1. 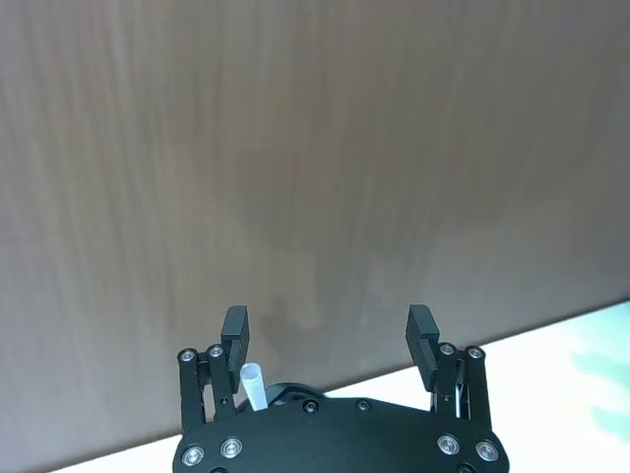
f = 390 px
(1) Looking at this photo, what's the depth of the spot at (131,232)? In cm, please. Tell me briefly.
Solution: 23.8 centimeters or so.
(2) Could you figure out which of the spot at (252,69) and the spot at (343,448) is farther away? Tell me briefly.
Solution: The spot at (252,69) is farther.
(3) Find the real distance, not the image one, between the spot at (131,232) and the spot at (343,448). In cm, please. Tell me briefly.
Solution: Roughly 18.3 centimeters in a straight line.
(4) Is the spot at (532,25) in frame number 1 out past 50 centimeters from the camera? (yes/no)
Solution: No
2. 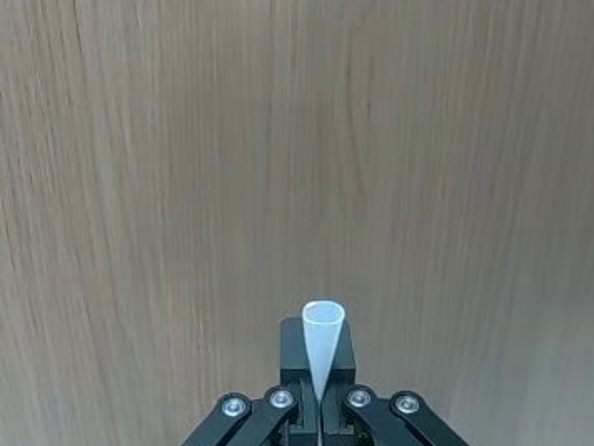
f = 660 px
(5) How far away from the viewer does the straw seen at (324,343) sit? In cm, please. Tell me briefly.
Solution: It's 16.8 centimeters away.
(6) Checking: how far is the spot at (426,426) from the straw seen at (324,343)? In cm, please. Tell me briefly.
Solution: 3.2 centimeters
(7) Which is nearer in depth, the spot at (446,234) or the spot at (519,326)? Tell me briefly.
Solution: Should be the spot at (446,234).
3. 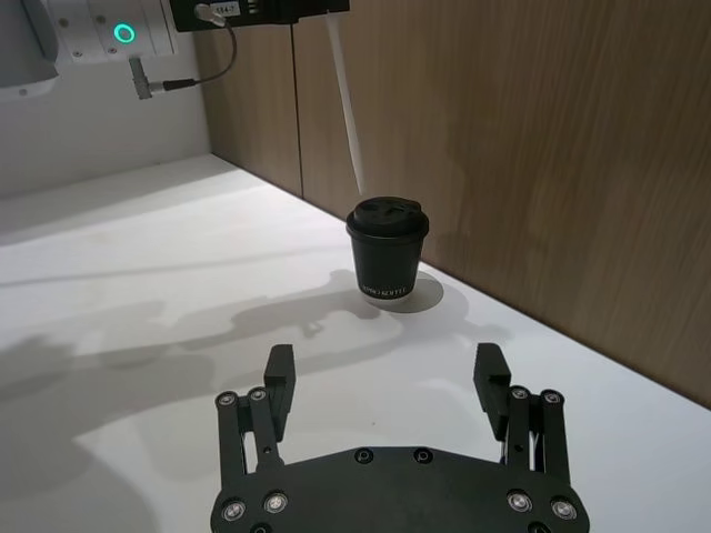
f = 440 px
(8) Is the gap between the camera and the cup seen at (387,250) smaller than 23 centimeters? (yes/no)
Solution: No
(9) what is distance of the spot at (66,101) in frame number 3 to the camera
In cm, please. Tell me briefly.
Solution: Estimated at 79.3 centimeters.
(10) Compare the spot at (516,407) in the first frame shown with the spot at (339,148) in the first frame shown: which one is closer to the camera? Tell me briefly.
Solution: The spot at (339,148) in the first frame shown is closer.
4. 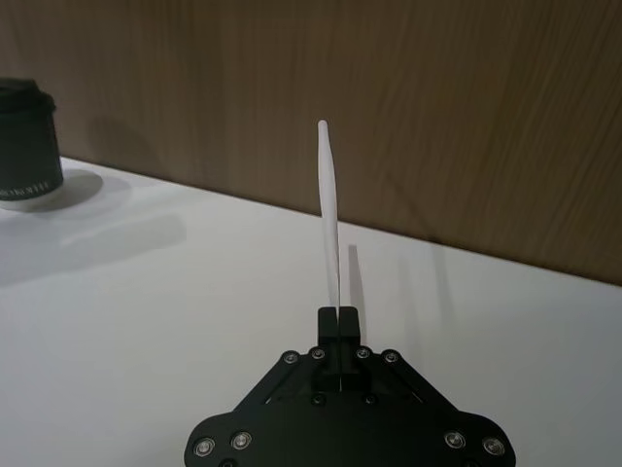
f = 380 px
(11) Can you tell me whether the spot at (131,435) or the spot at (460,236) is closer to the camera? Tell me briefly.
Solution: The spot at (131,435) is closest.
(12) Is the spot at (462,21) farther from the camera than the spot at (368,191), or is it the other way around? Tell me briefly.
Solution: The spot at (368,191), I'd say.
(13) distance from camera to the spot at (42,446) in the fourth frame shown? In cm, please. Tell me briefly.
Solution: Its depth is about 20.3 centimeters.
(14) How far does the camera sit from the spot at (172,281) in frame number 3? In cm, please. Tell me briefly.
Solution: That's 55.0 centimeters.
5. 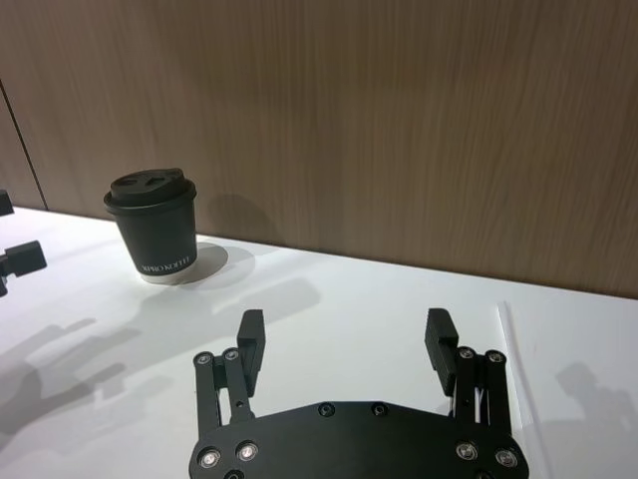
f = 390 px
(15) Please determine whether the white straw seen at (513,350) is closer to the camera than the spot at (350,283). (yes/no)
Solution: Yes
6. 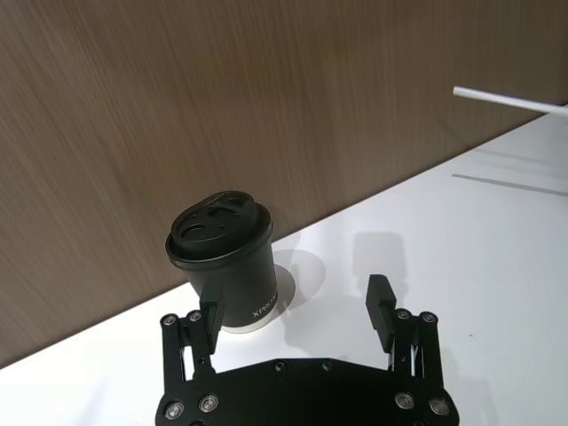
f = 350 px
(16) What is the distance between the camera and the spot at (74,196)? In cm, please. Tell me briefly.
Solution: I'd estimate 31.6 centimeters.
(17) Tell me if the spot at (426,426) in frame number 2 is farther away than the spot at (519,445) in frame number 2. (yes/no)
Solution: No
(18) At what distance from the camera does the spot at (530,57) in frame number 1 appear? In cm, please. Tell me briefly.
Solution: I'd say 27.0 centimeters.
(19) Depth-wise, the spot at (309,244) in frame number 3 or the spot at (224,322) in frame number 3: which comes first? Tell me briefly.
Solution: The spot at (224,322) in frame number 3 sits closer.
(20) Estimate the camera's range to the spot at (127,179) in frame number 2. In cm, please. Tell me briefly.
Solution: The camera is 27.6 centimeters from the spot at (127,179) in frame number 2.
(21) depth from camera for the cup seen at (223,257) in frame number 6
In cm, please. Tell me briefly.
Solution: It's about 25.9 centimeters away.
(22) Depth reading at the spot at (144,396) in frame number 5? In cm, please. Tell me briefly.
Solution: Around 29.4 centimeters.
